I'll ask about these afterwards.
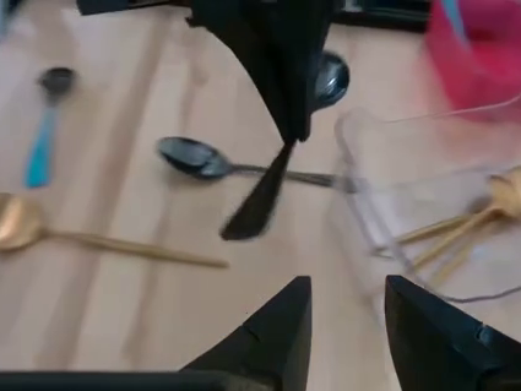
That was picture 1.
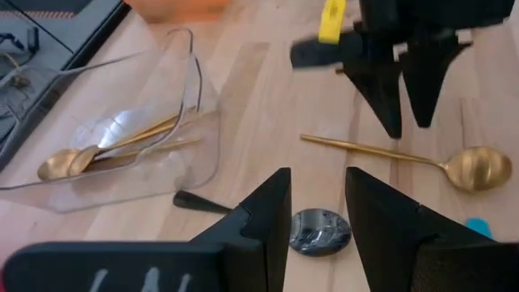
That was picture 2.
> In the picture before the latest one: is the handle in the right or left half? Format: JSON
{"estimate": "left"}
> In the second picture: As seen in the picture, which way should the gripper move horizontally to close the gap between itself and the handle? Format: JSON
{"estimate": "right"}
